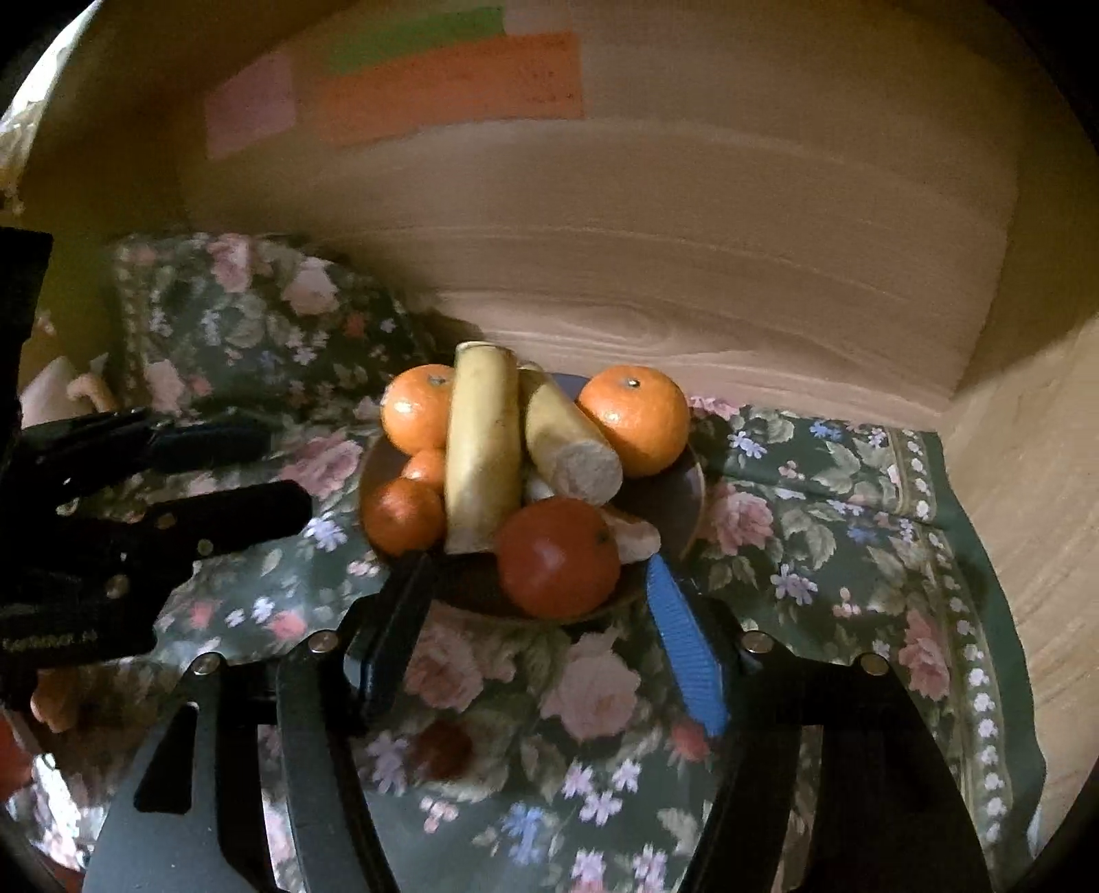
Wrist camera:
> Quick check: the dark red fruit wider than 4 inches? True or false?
false
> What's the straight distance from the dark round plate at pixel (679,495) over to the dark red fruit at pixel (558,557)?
4.0 inches
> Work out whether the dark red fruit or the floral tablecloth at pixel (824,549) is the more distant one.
the floral tablecloth
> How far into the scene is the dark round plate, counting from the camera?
8.8 inches
